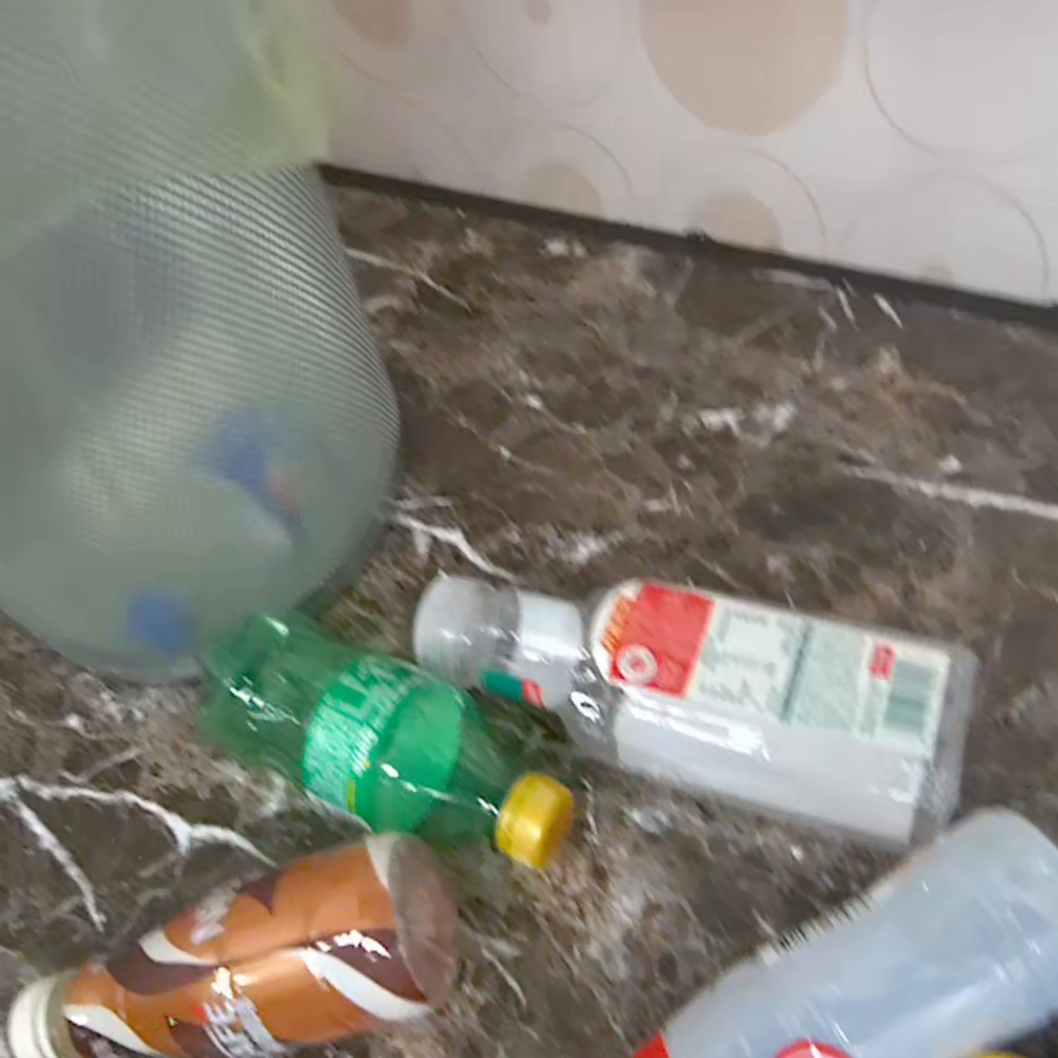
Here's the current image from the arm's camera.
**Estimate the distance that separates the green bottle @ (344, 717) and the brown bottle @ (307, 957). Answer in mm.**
~80 millimeters

